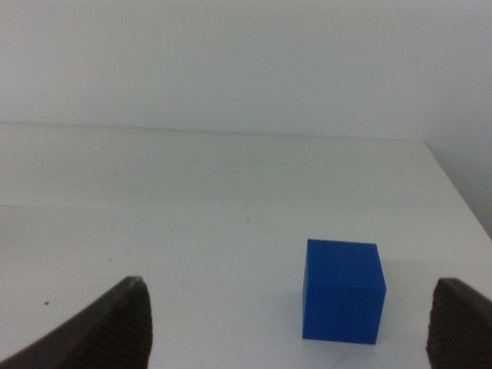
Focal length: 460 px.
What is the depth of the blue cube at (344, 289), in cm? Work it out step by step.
Actual size: about 6.7 cm
Endpoints: (340, 341), (348, 242)
Size in pixels = sqrt((348 - 340)^2 + (341 - 242)^2) = 99 px
Distance from the camera = focal length * actual size / size in pixels = 460 * 6.7 / 99 = 31.1 cm
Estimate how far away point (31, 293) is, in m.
0.35
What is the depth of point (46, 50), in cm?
60.7
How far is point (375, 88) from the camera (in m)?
0.62
